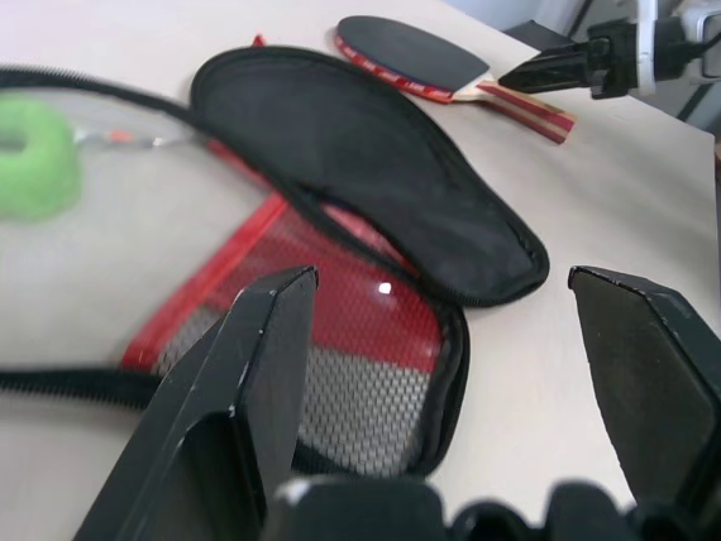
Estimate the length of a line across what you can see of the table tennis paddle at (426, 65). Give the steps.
Real span ≈ 24.6 cm
Opposite edges: (337, 30), (573, 124)
Apparent span = √((573 - 337)² + (124 - 30)²) = 254 px
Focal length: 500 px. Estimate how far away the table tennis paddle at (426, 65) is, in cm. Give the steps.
Distance = focal length · real span / apparent span = 500 · 24.6 / 254 = 48.4 cm
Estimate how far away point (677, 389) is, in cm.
6.7
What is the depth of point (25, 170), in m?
0.209
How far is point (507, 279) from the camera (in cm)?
27.9
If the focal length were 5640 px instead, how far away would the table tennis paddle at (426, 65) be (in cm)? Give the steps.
Distance = focal length · real span / apparent span = 5640 · 24.6 / 254 = 546.2 cm
